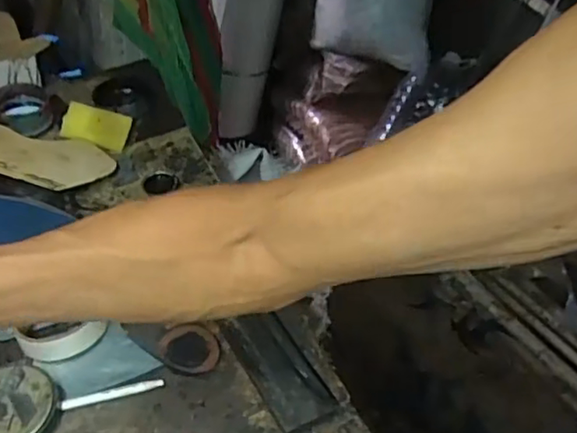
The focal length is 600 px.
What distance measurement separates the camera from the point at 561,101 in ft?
0.708

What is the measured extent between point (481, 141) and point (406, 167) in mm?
36

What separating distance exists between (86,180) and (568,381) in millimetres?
1300

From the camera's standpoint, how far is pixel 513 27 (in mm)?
1685

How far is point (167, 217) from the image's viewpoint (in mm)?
351

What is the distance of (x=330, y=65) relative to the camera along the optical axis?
183.0 cm

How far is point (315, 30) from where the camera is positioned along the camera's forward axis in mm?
1815

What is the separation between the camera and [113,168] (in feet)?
2.434

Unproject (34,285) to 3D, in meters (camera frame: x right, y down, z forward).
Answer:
(-0.157, 0.042, 0.361)

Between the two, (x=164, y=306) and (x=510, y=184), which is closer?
(x=510, y=184)

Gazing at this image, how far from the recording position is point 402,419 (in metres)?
1.488

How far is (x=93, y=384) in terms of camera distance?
52.8 cm

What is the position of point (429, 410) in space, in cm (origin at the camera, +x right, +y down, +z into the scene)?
(35.1, 48.4, 151.2)

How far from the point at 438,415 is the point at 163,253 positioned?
4.355ft

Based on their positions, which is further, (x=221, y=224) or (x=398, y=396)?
(x=398, y=396)

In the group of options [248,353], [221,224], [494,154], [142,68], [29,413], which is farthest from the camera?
[142,68]

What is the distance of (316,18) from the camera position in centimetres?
177.4

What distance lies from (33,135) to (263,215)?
1.807ft

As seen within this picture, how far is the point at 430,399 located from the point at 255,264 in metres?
1.312

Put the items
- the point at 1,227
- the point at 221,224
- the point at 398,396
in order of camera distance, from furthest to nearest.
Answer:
the point at 398,396 > the point at 1,227 > the point at 221,224

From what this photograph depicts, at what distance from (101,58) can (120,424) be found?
671 mm

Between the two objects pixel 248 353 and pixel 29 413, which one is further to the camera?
pixel 248 353

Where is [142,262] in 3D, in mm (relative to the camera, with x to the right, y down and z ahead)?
(-87, 28, 352)
